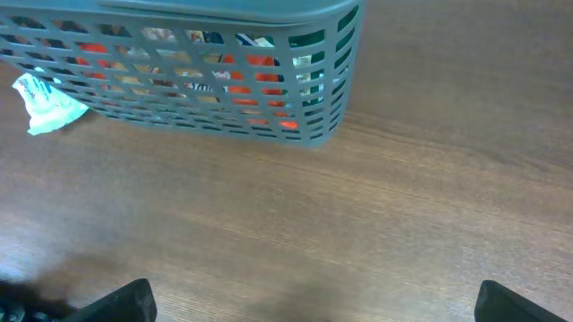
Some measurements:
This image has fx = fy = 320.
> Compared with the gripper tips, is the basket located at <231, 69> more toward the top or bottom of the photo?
top
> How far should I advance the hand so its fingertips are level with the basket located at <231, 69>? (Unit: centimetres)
19.9
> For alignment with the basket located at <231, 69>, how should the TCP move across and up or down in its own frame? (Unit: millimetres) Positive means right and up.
-69, 42
